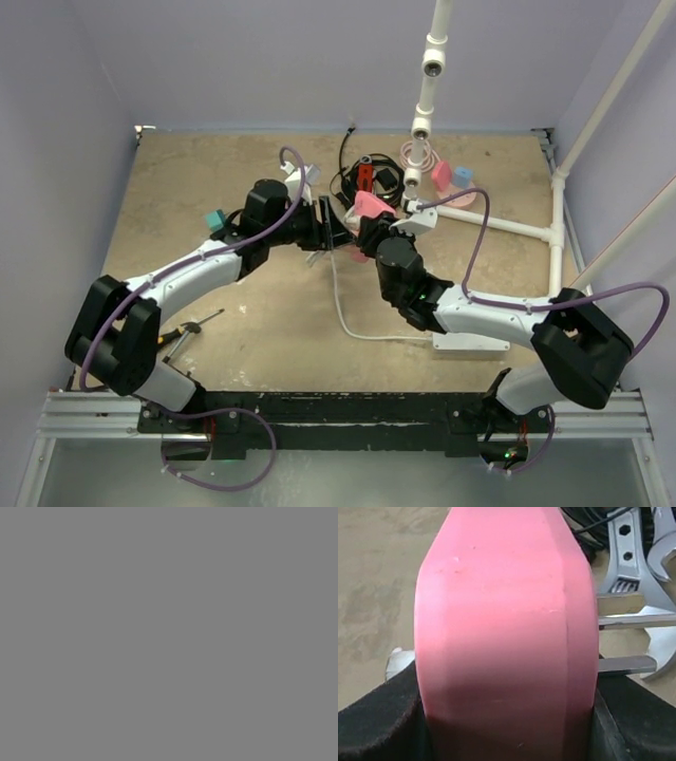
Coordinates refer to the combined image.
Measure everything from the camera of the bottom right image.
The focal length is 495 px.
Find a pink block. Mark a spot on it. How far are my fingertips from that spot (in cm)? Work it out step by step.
Where the fingertips would meet: at (510, 652), depth: about 14.8 cm
Pink block: at (504, 615), depth: about 7.9 cm
Ahead = object depth - fingertip depth = 7.9 - 14.8 = -6.9 cm
Right of the fingertips: about 0.0 cm
Down from the fingertips: about -1.8 cm
Straight-line distance = sqrt(ahead^2 + right^2 + down^2) = sqrt((-6.9)^2 + 0.0^2 + (-1.8)^2) = 7.1 cm
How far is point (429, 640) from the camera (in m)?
0.079
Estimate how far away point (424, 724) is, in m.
0.090
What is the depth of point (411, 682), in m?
0.104
